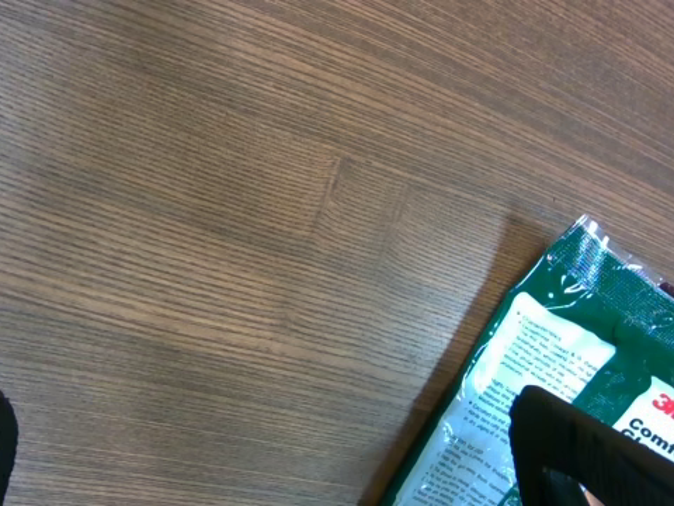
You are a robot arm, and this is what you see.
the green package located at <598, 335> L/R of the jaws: Right.
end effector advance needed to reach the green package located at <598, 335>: 118 mm.
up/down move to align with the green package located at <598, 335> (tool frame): 66 mm down.
